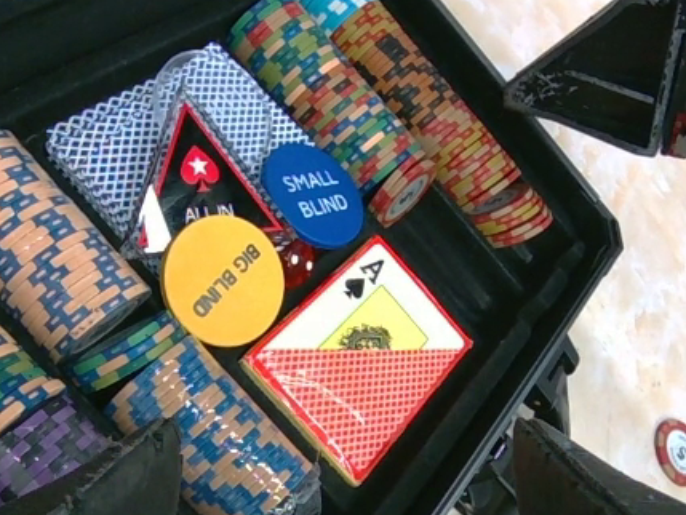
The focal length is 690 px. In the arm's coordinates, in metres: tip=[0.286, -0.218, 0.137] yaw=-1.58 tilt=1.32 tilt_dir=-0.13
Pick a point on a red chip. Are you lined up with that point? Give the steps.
Red chip: pixel (675, 439)
Spot straight below the gripper: (225, 505)
Error right in the picture ~ 0.287 m
Error up in the picture ~ 0.076 m
Picture right, in the arm's axes = (cos(yaw), sin(yaw)) = (cos(-1.58), sin(-1.58)) = (-0.009, -1.000)
Picture up, in the arm's axes = (-sin(yaw), cos(yaw)) = (1.000, -0.009)
Move = error right * picture right + error up * picture up = 0.287 * (-0.009, -1.000) + 0.076 * (1.000, -0.009) = (0.073, -0.288) m
New position = tip + move = (0.286, -0.218) + (0.073, -0.288) = (0.359, -0.506) m
Length of the move = sqrt(0.073**2 + (-0.288)**2) = 0.297 m
Lined up (within 0.02 m)? 0.297 >= 0.02, so no
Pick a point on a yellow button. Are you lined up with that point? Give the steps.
Yellow button: pixel (223, 266)
Spot straight below the gripper: (225, 505)
Error right in the picture ~ -0.008 m
Error up in the picture ~ 0.085 m
Picture right, in the arm's axes = (cos(yaw), sin(yaw)) = (cos(-1.58), sin(-1.58)) = (-0.009, -1.000)
Picture up, in the arm's axes = (-sin(yaw), cos(yaw)) = (1.000, -0.009)
Move = error right * picture right + error up * picture up = -0.008 * (-0.009, -1.000) + 0.085 * (1.000, -0.009) = (0.085, 0.007) m
New position = tip + move = (0.286, -0.218) + (0.085, 0.007) = (0.371, -0.211) m
Length of the move = sqrt(0.085**2 + 0.007**2) = 0.085 m
Lined up (within 0.02 m)? 0.085 >= 0.02, so no
